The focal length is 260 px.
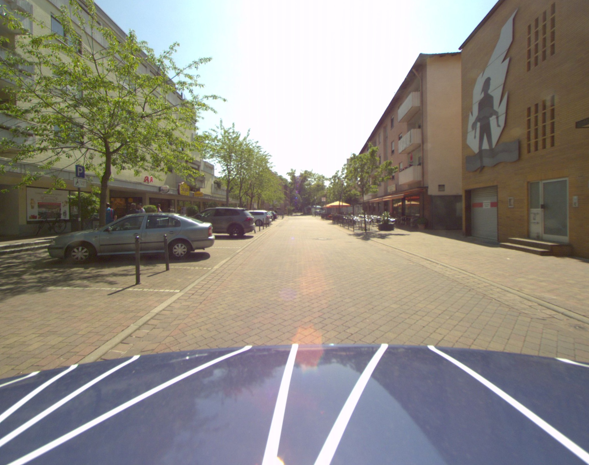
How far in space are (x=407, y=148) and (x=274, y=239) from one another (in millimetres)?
13999

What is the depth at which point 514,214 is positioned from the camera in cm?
1025

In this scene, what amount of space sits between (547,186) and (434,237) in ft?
20.9

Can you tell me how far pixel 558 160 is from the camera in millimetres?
8146

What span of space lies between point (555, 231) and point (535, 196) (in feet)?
4.74

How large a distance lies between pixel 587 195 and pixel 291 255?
884 centimetres

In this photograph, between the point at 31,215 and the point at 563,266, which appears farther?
the point at 31,215

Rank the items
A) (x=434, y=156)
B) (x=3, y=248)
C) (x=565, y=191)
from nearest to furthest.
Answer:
1. (x=565, y=191)
2. (x=3, y=248)
3. (x=434, y=156)

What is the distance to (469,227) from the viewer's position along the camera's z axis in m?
13.8

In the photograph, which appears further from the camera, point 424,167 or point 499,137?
point 424,167

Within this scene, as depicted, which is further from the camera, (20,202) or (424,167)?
(424,167)

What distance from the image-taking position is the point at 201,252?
845 centimetres

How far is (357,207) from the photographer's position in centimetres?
6280

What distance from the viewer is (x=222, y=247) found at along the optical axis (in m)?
11.4

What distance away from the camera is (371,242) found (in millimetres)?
13882

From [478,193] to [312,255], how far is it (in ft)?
31.5

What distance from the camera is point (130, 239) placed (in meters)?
7.65

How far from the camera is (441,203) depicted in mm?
18617

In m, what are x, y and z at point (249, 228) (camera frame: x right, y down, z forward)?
(-2.39, -0.26, 13.96)

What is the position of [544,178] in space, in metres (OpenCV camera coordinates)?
(8.38, -1.81, 8.71)

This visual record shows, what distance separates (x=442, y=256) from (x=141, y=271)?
9.36 m

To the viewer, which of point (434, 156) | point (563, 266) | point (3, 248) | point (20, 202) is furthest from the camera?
point (434, 156)

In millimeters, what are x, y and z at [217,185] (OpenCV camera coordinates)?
(-11851, -7298, 40057)
